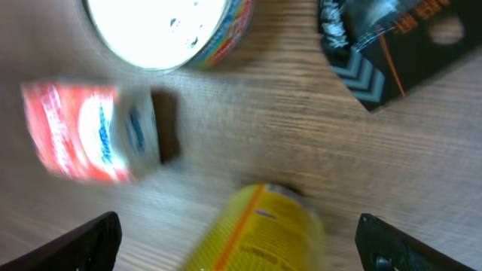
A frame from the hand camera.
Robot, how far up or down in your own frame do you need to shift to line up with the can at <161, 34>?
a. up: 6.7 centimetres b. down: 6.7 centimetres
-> a
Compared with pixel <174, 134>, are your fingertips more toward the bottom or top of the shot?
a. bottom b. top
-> a
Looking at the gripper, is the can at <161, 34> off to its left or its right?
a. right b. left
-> b
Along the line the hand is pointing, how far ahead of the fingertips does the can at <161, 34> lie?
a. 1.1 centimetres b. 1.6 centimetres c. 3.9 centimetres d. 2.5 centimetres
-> c
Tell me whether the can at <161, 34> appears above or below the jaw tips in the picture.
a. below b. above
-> b
